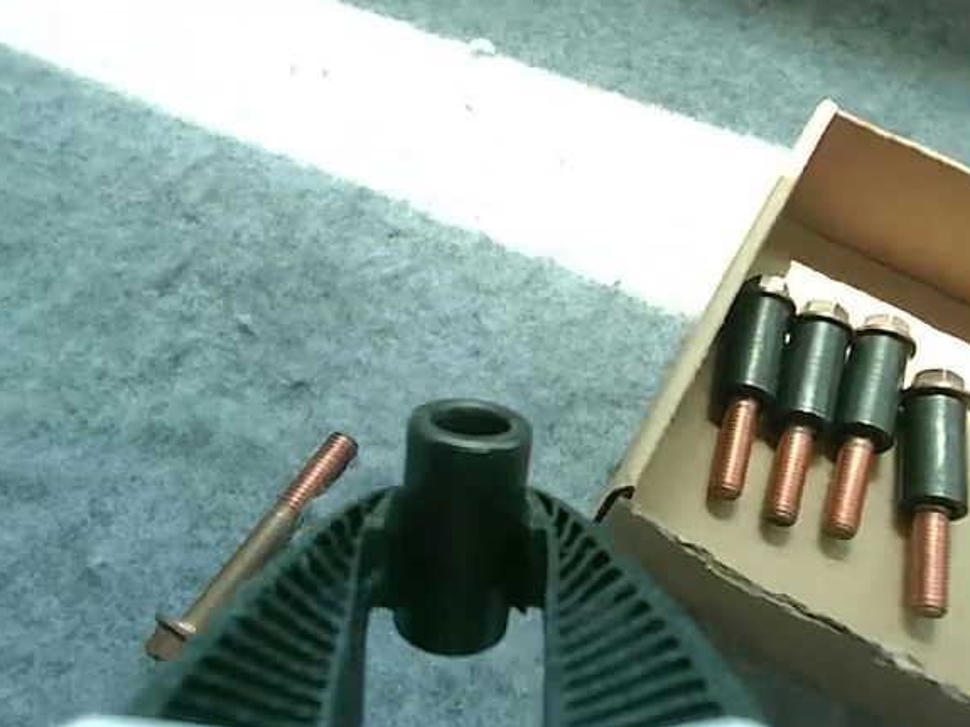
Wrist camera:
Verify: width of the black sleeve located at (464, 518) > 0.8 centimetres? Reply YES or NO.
YES.

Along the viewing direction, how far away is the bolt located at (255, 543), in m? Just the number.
0.202

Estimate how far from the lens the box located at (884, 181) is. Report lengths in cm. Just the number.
25.1

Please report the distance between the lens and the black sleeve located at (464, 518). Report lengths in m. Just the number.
0.109

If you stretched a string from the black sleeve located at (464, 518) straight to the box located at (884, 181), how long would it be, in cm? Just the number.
21.1

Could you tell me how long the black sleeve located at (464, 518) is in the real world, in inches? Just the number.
1.5

